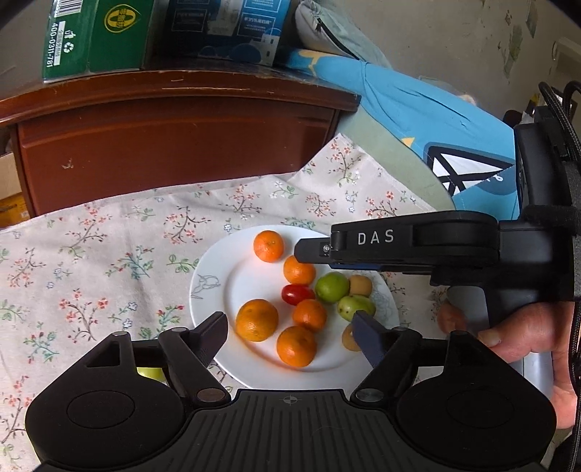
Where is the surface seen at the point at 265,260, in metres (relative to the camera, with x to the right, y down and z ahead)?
(-0.026, 0.009, 0.276)

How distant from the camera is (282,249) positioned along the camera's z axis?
27.7cm

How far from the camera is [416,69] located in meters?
0.813

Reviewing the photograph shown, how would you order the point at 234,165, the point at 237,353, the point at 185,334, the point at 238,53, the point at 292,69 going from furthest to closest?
the point at 292,69, the point at 238,53, the point at 234,165, the point at 237,353, the point at 185,334

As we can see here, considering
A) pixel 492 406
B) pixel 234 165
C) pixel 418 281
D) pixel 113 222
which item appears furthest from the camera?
pixel 234 165

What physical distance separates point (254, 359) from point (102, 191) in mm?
264

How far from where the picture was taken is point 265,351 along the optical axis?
0.208m

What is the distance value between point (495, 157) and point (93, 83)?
16.65 inches

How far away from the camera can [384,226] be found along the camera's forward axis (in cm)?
11.9

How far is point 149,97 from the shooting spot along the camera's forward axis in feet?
0.709

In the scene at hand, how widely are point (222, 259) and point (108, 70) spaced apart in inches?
9.02

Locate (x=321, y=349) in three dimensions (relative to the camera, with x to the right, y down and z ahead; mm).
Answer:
(26, 85, 223)

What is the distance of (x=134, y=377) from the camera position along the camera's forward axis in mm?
62

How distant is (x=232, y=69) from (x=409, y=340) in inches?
12.81

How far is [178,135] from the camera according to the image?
10.94 inches

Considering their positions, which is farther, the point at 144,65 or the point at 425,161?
the point at 425,161

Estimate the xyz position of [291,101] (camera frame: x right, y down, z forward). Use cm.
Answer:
(0.1, -19.2, 31.2)

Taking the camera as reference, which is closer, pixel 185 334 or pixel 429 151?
pixel 185 334

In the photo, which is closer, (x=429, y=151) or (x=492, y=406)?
(x=492, y=406)

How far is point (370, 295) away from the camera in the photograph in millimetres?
279

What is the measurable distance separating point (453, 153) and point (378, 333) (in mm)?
269

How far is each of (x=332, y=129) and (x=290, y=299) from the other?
0.293m

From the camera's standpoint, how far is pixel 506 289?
0.105 metres
